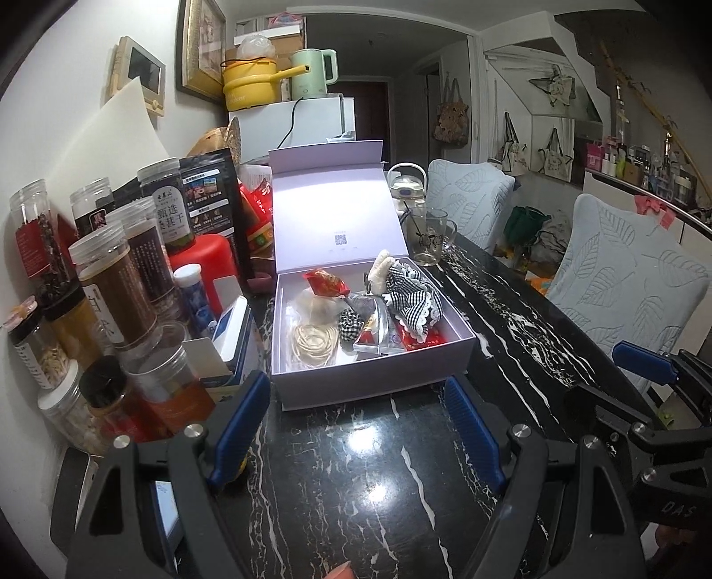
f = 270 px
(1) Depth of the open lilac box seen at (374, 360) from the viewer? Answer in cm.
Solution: 25.9 cm
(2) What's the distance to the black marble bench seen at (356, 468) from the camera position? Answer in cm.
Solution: 21.8 cm
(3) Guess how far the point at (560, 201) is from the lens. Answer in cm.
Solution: 164.0 cm
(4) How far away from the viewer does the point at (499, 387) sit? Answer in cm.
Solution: 28.1 cm
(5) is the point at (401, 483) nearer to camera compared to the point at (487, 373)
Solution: yes
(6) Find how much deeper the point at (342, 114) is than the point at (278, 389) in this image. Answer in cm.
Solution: 64.8 cm
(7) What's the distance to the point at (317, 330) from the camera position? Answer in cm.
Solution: 36.5 cm
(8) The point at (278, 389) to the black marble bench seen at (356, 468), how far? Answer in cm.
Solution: 10.9 cm
